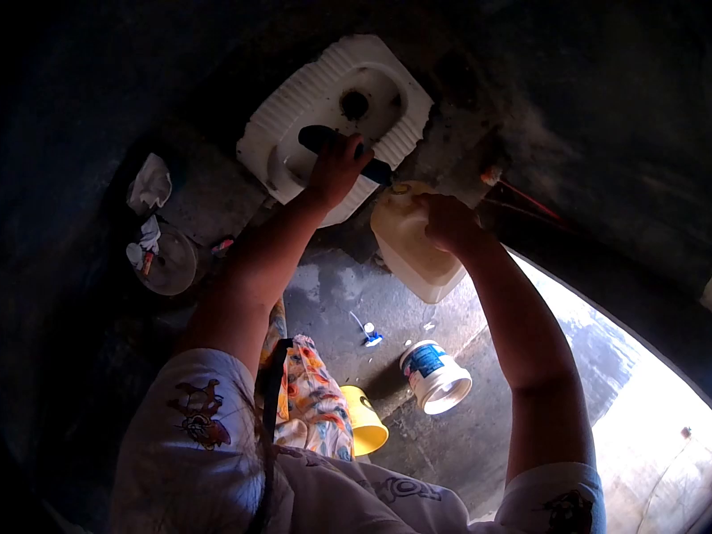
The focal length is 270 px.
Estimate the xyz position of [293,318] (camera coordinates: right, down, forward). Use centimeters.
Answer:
(-26.7, 21.6, 112.5)

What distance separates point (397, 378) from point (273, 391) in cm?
125.2

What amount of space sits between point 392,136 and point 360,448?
1.54 m

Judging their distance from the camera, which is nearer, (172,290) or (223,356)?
(223,356)

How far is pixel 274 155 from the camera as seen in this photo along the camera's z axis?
2.272 ft

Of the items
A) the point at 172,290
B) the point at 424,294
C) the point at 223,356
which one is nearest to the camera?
the point at 223,356

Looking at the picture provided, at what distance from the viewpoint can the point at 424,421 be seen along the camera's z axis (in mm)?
1516

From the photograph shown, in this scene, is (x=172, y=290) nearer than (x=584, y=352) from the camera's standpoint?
Yes

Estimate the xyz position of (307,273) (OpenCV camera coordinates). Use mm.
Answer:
(-189, 25, 1057)

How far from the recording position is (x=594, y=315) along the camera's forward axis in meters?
1.09

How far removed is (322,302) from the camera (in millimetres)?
1135

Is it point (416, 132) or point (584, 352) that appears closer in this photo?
point (416, 132)

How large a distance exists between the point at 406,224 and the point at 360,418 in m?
1.17

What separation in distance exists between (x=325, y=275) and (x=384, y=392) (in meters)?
0.93

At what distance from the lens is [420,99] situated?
717 millimetres

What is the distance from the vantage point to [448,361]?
51.84 inches

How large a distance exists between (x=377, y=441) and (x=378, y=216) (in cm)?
138.1

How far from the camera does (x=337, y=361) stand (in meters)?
1.31

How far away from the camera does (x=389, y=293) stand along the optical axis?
121.7 centimetres

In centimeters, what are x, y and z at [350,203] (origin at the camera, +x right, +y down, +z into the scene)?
(-2.0, -19.7, 83.2)

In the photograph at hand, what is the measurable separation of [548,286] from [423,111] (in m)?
1.39

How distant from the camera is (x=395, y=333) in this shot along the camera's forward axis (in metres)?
1.36

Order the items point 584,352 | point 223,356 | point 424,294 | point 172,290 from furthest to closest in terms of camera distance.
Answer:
point 584,352
point 172,290
point 424,294
point 223,356
